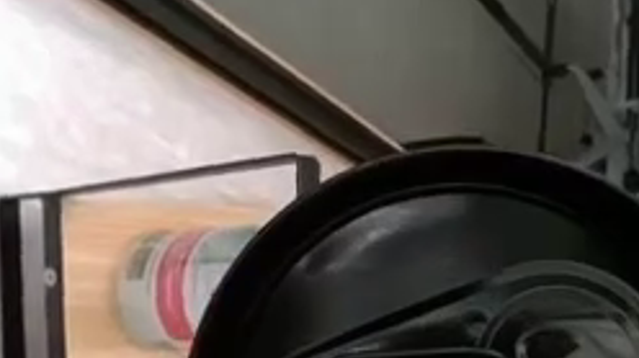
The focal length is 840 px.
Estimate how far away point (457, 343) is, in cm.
8.2
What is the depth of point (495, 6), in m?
2.71
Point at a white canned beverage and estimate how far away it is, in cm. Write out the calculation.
Location: (179, 261)
Edges: (135, 341), (199, 229)
Size in pixels = sqrt((199 - 135)**2 + (341 - 229)**2) = 129 px
Real size ~ 5.9 cm
Depth = focal length * real size / size in pixels = 840 * 5.9 / 129 = 38.4 cm
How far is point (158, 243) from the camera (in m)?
0.37
